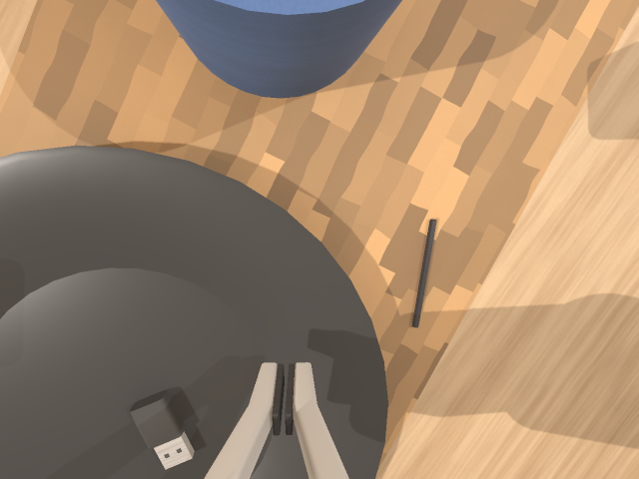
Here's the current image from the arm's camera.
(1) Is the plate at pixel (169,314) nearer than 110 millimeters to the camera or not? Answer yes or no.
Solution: no
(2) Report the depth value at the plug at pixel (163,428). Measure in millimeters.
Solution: 158 millimeters
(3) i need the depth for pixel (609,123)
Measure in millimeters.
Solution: 170 millimeters
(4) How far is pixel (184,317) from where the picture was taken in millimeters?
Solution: 159 millimeters
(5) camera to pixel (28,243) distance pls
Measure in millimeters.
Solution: 142 millimeters
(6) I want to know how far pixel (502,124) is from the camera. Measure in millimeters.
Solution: 164 millimeters
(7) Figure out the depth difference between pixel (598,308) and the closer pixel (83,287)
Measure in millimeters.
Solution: 32 millimeters
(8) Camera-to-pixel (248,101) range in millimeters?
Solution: 152 millimeters
